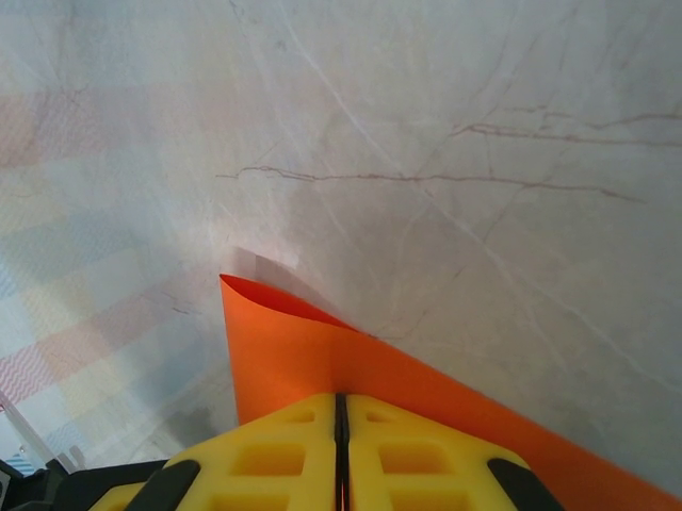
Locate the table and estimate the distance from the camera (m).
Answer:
(448,159), 0.057 m

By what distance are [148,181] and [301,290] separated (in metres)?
0.053

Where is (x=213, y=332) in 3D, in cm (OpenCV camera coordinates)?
(-3.5, 2.1, 11.8)

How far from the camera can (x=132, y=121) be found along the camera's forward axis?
10.1 cm

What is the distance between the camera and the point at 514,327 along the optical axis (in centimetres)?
6.1

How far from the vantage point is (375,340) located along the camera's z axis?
0.079 meters

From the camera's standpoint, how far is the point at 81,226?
148 mm

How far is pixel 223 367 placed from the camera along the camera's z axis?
12.3 cm

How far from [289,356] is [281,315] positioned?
0.036 ft

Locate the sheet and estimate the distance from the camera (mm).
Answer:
[288,341], 93 mm

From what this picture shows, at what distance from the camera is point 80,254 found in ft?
0.527

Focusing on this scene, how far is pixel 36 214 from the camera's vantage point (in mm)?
174

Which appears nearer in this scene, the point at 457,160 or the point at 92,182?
the point at 457,160

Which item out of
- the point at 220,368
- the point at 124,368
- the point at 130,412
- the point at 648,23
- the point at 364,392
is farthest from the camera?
the point at 130,412

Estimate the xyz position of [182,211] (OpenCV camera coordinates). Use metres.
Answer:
(-0.038, -0.011, 0.103)

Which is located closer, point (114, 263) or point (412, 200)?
point (412, 200)

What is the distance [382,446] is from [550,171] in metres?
0.049

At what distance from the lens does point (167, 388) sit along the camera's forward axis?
15.9 cm

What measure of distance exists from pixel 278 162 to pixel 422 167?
2.9 cm
